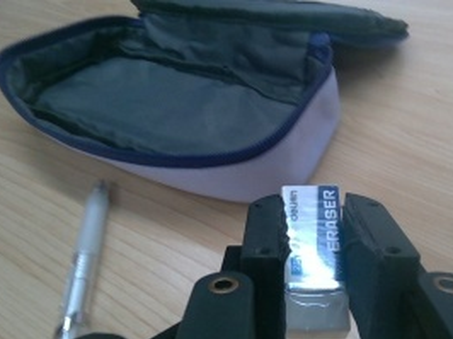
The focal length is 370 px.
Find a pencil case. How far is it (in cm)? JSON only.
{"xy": [176, 103], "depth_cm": 25.1}
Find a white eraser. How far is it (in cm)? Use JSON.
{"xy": [315, 225], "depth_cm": 9.8}
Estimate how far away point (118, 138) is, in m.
0.22
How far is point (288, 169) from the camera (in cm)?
18.2
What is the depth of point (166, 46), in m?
0.29
